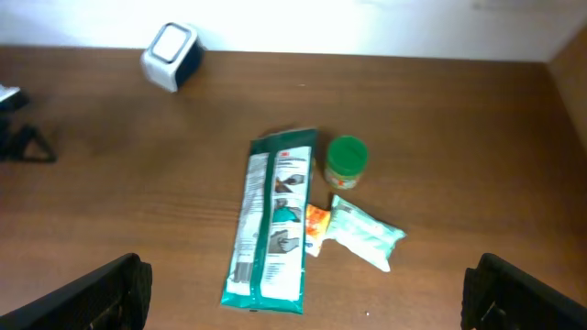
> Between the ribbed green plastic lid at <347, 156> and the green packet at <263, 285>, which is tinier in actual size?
ribbed green plastic lid
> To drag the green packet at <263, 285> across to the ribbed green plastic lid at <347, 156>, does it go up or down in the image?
up
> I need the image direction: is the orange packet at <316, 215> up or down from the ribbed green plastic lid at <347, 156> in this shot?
down
